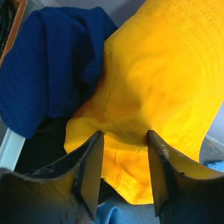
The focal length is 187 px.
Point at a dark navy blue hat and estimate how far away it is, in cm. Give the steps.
Position in the image: (48, 67)
Edges: (16, 133), (85, 9)
Apparent span = √((85 − 16)² + (133 − 9)²) = 142 px
Actual span ≈ 10.7 cm
Distance from the camera = focal length × actual span ÷ apparent span = 187 × 10.7 ÷ 142 = 14.1 cm
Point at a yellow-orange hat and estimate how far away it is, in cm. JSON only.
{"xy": [172, 81], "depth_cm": 13.5}
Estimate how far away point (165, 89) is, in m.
0.134
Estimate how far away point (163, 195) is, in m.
0.084
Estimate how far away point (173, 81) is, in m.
0.135
